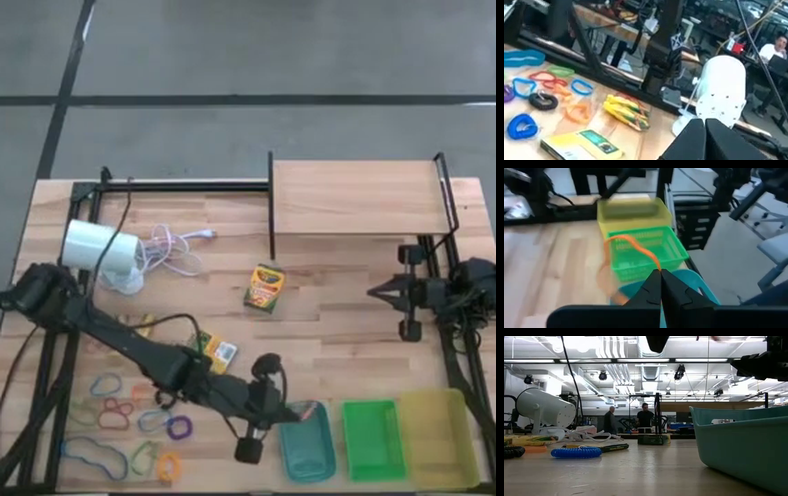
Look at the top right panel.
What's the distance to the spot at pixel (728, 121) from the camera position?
0.64 m
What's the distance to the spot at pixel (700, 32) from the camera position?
3.99 m
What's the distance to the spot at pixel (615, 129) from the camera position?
0.58 m
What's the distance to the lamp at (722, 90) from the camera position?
0.61 m
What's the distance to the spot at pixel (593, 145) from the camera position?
0.48 m
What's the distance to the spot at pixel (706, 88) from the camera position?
0.64 m
